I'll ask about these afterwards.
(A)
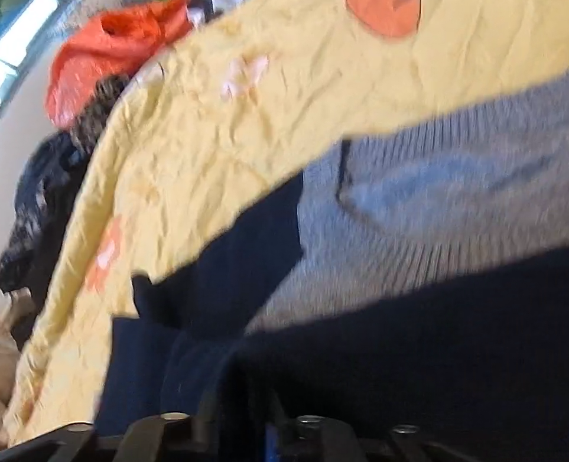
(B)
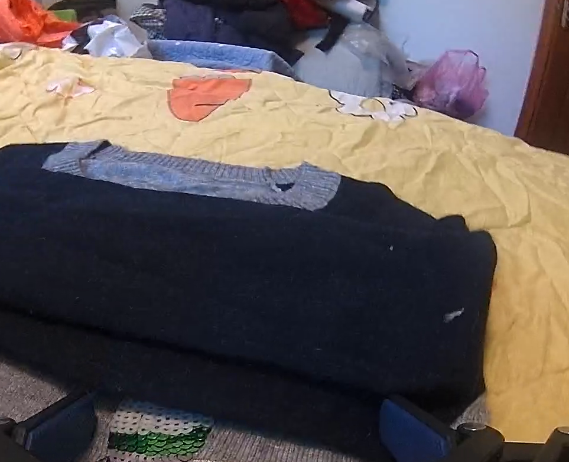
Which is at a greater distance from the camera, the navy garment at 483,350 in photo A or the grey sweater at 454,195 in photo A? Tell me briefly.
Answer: The farther one is the grey sweater.
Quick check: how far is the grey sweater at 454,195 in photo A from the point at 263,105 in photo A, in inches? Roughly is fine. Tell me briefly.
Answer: It's about 8 in.
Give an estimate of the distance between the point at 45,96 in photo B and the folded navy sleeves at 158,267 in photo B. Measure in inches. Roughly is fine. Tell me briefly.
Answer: Best guess: 14 in.
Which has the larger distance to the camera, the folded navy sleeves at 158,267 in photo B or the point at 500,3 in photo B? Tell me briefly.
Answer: Looks like the point at 500,3 in photo B.
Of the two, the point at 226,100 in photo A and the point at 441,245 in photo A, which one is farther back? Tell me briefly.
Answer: The more distant is the point at 226,100 in photo A.
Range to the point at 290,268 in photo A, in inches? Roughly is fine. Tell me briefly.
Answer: 9 in.
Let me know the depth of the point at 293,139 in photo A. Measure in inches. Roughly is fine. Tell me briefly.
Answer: 12 in, roughly.
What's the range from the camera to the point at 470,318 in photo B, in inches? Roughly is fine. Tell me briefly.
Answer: About 6 in from the camera.
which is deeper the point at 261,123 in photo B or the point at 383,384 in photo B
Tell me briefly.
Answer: The point at 261,123 in photo B is deeper.
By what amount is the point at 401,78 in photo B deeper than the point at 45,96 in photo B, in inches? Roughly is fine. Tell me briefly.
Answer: My estimate is 52 in.
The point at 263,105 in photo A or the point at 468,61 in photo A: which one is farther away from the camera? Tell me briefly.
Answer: The point at 263,105 in photo A is the more distant one.
